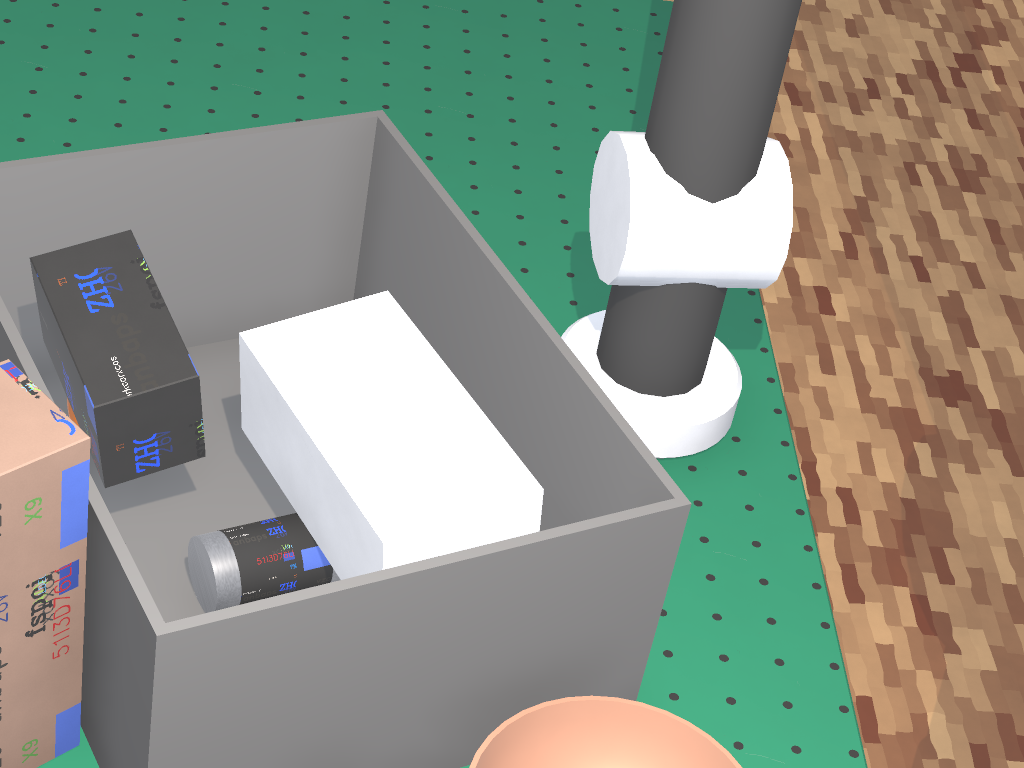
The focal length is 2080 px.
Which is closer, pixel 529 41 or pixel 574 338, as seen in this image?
pixel 574 338

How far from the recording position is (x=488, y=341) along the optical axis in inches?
50.38

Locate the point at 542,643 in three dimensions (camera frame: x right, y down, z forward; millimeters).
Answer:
(17, 141, 1129)

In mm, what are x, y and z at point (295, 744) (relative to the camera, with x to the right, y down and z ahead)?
(-113, 188, 1083)

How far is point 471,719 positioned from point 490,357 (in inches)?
9.60

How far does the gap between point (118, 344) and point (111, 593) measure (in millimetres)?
198

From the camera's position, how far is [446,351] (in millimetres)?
1337

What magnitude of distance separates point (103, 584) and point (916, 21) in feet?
9.497

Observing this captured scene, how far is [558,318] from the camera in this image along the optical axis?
1510mm

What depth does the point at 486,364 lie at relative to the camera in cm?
128.8

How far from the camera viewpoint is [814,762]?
1212mm

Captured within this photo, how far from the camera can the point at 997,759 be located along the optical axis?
2327mm

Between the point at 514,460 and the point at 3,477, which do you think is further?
the point at 514,460

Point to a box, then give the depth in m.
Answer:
(378,439), 1.174 m

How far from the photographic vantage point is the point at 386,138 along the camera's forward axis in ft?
4.456

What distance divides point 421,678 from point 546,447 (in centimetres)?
19.4

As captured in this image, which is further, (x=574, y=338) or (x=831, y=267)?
(x=831, y=267)

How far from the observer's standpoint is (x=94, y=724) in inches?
44.12
